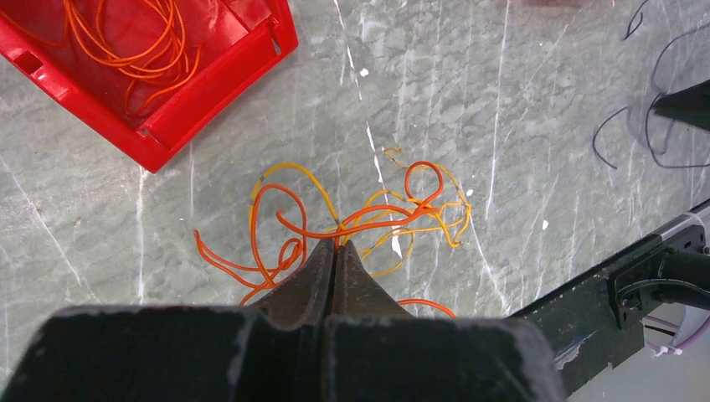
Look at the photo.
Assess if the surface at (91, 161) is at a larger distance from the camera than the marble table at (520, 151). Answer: no
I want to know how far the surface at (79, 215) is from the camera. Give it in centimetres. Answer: 21.2 centimetres
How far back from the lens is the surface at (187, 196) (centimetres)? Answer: 23.5 centimetres
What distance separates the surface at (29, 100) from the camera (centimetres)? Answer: 20.0 centimetres
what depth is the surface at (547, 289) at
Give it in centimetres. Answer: 37.9 centimetres
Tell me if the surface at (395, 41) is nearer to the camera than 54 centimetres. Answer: yes
